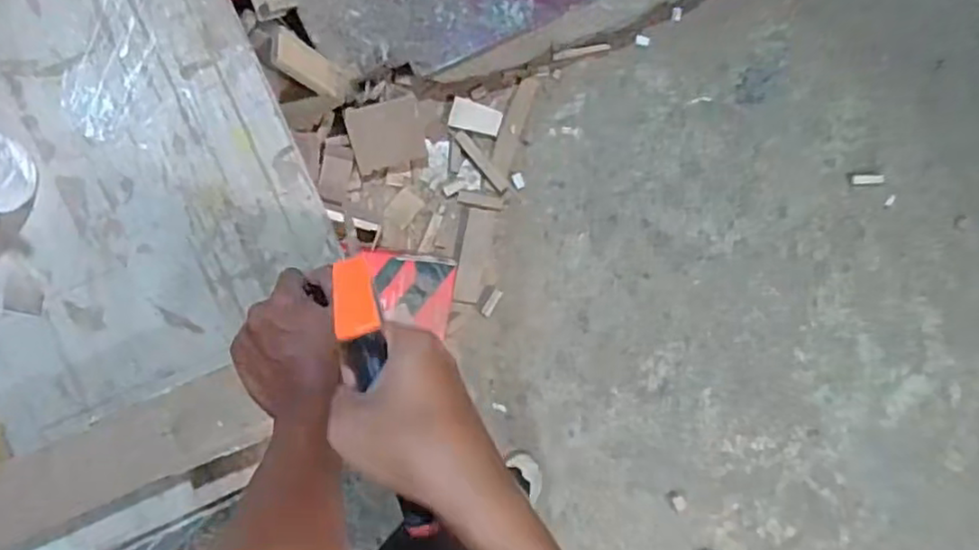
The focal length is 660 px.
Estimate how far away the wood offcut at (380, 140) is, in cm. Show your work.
Edge pixels: (350, 142), (425, 125)
Real size ~ 14.4 cm
Size in the image = sqrt((425 - 350)**2 + (142 - 125)**2) = 77 px
Depth = focal length * real size / size in the image = 660 * 14.4 / 77 = 123.4 cm
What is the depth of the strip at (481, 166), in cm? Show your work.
Edge pixels: (455, 133), (507, 191)
Real size ~ 14.9 cm
Size in the image = sqrt((507 - 455)**2 + (191 - 133)**2) = 78 px
Depth = focal length * real size / size in the image = 660 * 14.9 / 78 = 126.1 cm
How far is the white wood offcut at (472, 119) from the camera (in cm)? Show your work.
Edge pixels: (449, 110), (501, 123)
Real size ~ 10.2 cm
Size in the image = sqrt((501 - 449)**2 + (123 - 110)**2) = 54 px
Depth = focal length * real size / size in the image = 660 * 10.2 / 54 = 124.7 cm
